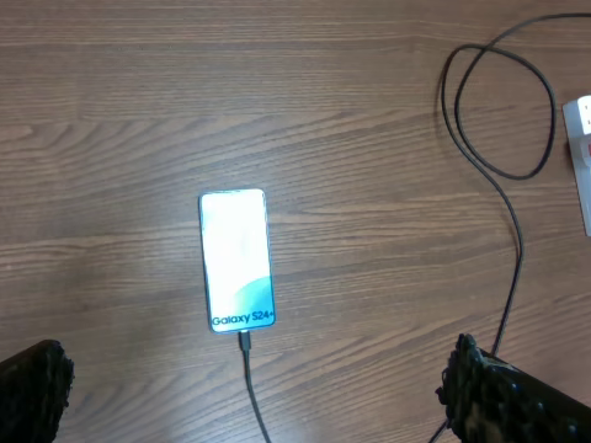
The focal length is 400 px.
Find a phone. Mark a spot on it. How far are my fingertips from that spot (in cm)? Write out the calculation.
Where the fingertips would meet: at (259, 364), depth ≈ 9.5 cm
Phone: at (233, 214), depth ≈ 45.6 cm
Forward = object depth - fingertip depth = 45.6 - 9.5 = 36.1 cm
Right of the fingertips ≈ -3.3 cm
Down from the fingertips ≈ -4.2 cm
Straight-line distance = √(forward² + right² + down²) = √(36.1² + (-3.3)² + (-4.2)²) = 36.5 cm
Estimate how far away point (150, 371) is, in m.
0.430
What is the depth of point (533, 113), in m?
0.583
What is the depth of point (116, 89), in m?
0.442
